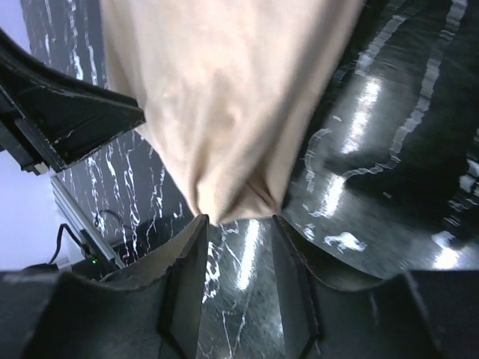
claw tip to the tan cloth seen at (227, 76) distance: 9.0 centimetres
